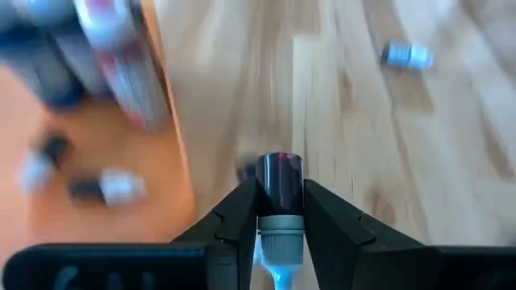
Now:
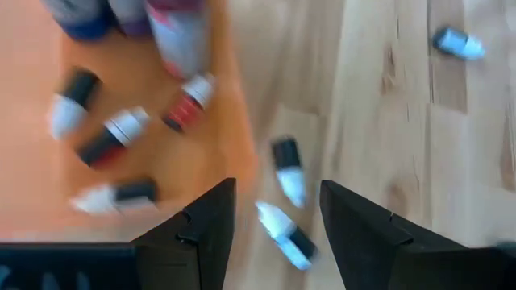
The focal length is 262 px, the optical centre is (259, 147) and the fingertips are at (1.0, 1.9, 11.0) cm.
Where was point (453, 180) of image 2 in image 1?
[440, 179]
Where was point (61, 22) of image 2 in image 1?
[41, 102]
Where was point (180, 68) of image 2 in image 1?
[140, 116]
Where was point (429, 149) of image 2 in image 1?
[404, 152]
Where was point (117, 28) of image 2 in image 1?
[90, 99]
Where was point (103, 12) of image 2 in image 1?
[74, 85]
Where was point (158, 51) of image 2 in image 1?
[120, 108]
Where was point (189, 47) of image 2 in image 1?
[141, 94]
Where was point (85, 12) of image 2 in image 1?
[54, 85]
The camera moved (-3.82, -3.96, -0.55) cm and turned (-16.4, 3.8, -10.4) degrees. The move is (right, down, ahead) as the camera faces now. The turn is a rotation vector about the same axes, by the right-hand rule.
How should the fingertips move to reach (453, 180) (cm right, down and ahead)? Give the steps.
In image 1: (440, 179)
Lens distortion: small
Without the rotation = (440, 179) rotated by (16.4, -3.8, 10.4) degrees = (412, 133)
Parallax in y = 133 - 180 = -47 px
Pixels from centre = 133 - 147 = -14 px
Depth = (focal length · move down - pixels from centre · move ahead) / parallax = (262 · (-3.96) - (-14) · (-0.55)) / (-47) = (-1037.52 - 7.7) / (-47) = -1045.22 / (-47) = 22.2 cm
Right of the camera ≈ 16.6 cm
Down from the camera ≈ 2.8 cm
From the fingertips = (right, down, depth) - fingertips = (16.6, 2.8, 22.2) - (1.0, 1.9, 11.0) = (15.6, 0.9, 11.2) cm
Between the fingers? no
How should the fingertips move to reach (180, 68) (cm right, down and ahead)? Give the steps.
In image 1: (140, 116)
Lens distortion: small
Without the rotation = (140, 116) rotated by (16.4, -3.8, 10.4) degrees = (122, 6)
Parallax in y = 6 - 68 = -62 px
Pixels from centre = 6 - 147 = -141 px
Depth = (focal length · move down - pixels from centre · move ahead) / parallax = (262 · (-3.96) - (-141) · (-0.55)) / (-62) = (-1037.52 - 77.55) / (-62) = -1115.07 / (-62) = 18.0 cm
Right of the camera = (x - centre x) · depth / focal length = (180 - 259) · 18.0 / 262 = -5.4 cm
Down from the camera = (y - centre y) · depth / focal length = (68 - 147) · 18.0 / 262 = -5.4 cm
From the fingertips = (right, down, depth) - fingertips = (-5.4, -5.4, 18.0) - (1.0, 1.9, 11.0) = (-6.4, -7.3, 7.0) cm
Between the fingers? no
